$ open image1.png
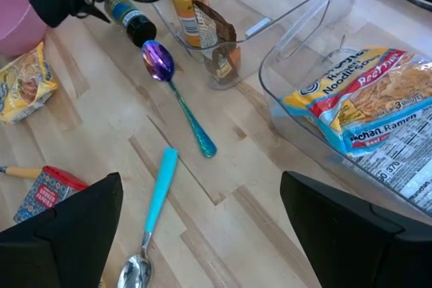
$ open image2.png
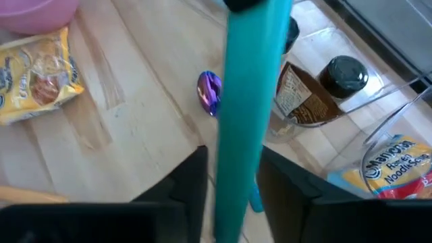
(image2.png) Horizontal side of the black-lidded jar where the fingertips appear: left
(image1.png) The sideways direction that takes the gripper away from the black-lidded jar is right.
